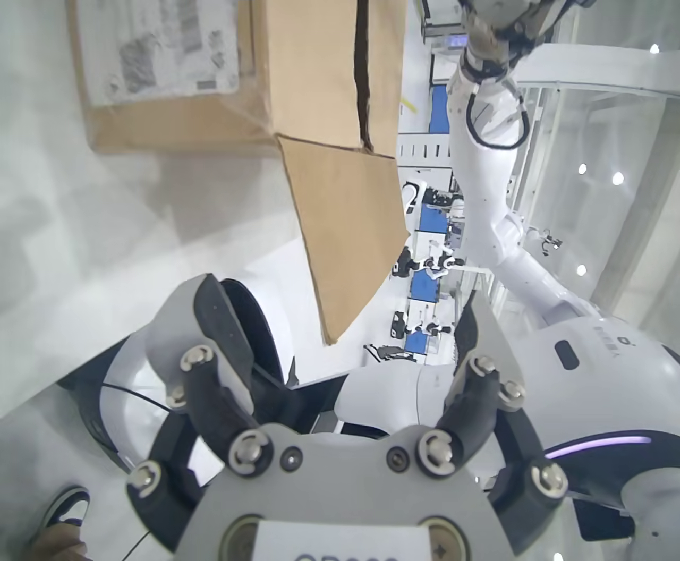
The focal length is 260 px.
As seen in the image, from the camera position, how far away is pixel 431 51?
4.301 meters

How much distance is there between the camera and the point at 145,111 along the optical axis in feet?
0.448

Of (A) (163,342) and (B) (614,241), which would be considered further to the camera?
(B) (614,241)

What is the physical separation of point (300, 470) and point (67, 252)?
22.4cm

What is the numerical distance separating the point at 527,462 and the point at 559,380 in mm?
419

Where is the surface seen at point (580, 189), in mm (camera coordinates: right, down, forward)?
(4709, -1838, 4815)

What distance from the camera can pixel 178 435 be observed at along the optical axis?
0.072 metres

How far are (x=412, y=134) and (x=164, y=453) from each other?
3429 mm

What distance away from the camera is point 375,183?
255 mm

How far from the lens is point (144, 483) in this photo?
0.060m

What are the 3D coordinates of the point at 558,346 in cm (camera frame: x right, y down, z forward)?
(35.5, 11.1, 40.9)

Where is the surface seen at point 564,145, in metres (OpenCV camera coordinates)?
(4.286, -2.657, 4.670)

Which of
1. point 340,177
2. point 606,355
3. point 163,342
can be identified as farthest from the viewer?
point 606,355

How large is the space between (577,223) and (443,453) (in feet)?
23.015

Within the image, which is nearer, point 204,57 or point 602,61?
point 204,57

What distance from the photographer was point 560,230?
204.71 inches

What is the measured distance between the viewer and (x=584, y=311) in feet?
1.642

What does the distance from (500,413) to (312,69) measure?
0.183m

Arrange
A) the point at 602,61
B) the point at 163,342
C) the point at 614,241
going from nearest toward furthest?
the point at 163,342
the point at 602,61
the point at 614,241

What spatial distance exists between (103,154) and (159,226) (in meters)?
0.066

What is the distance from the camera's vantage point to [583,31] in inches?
138.54

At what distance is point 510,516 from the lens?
0.055 m

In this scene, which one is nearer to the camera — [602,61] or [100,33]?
[100,33]
